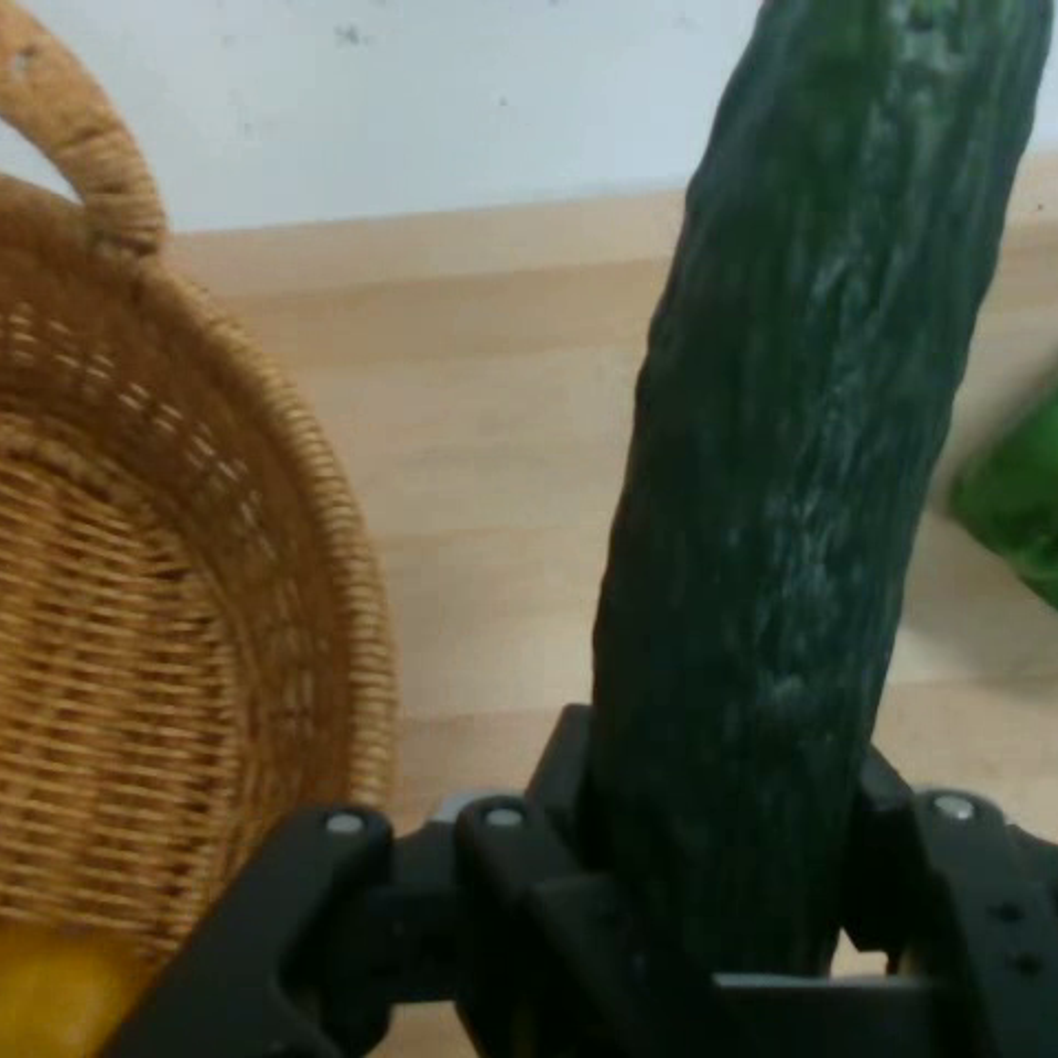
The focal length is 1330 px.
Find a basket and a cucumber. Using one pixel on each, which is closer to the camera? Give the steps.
Basket: at (128, 660), depth ≈ 33.6 cm
Cucumber: at (849, 192), depth ≈ 12.6 cm
Comparison: 12.6 < 33.6
Closer to the camera: cucumber
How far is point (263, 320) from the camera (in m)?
0.363
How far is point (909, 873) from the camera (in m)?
0.131
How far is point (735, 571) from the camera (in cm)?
13.4
